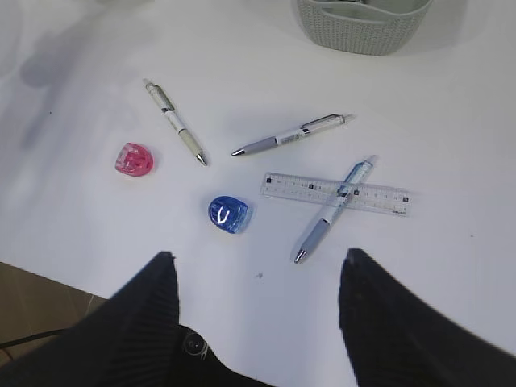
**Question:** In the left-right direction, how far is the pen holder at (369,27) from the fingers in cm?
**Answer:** 12.8 right

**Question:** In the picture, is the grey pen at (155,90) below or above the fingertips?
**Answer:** above

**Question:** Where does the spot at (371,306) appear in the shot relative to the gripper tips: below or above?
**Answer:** below

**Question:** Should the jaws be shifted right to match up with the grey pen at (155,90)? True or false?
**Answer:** false

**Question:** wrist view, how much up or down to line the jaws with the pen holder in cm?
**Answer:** 4.4 up

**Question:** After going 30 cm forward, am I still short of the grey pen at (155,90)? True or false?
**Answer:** true

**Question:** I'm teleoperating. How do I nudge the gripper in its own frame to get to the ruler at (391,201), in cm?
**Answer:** 15.1 right, then 12.6 down, then 27.5 forward

